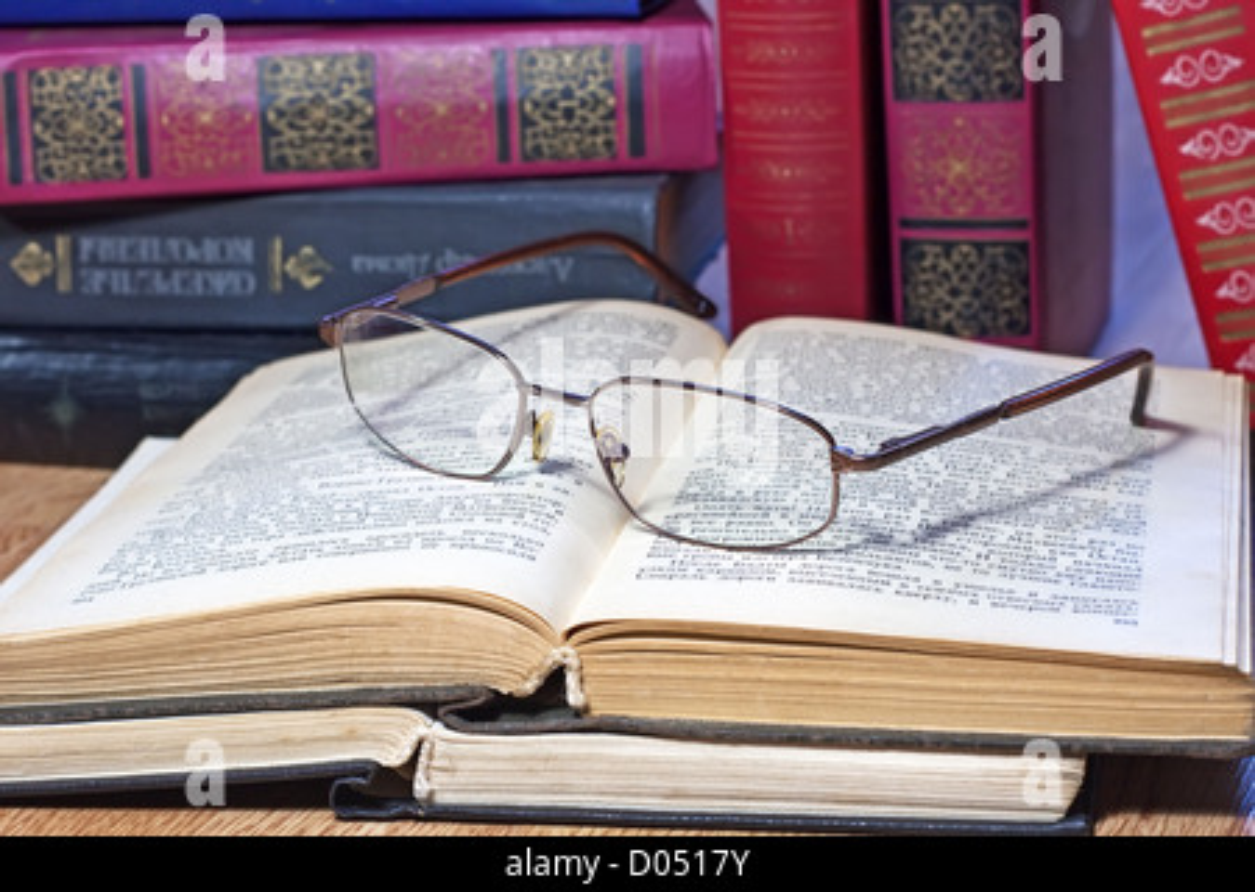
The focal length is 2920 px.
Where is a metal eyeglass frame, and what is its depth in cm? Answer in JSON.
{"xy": [695, 308], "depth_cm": 76.0}
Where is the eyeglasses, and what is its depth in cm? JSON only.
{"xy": [628, 416], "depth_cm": 66.3}
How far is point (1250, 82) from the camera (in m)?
0.70
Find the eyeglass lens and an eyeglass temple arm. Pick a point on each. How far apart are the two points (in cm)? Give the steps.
Eyeglass lens: pixel (430, 394), depth ≈ 68.9 cm
Eyeglass temple arm: pixel (531, 252), depth ≈ 73.2 cm
Difference across the image ≈ 4.3 cm
Depth difference = 73.2 - 68.9 = 4.3 cm
Straight-line distance = √(difference across the image² + depth difference²) = √(4.3² + 4.3²) = 6.1 cm
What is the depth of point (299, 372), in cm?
72.9
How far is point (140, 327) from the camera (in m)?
0.77
